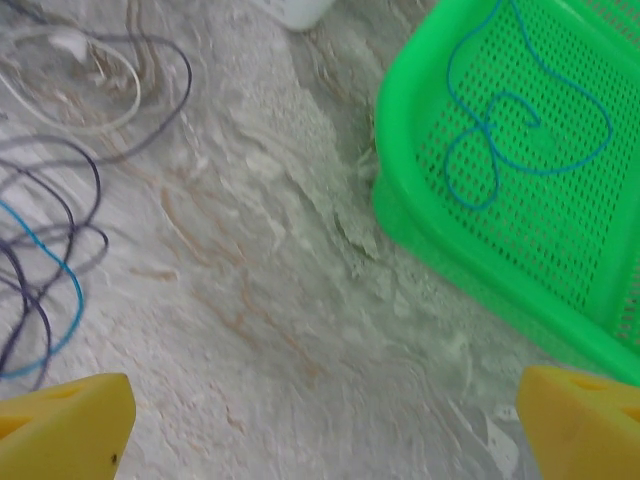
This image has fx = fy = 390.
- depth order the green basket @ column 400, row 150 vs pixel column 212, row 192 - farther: Pixel column 212, row 192.
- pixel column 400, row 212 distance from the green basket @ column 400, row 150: 5.0 centimeters.
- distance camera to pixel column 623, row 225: 31.5 centimeters.
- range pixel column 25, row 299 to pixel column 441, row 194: 25.1 centimeters.
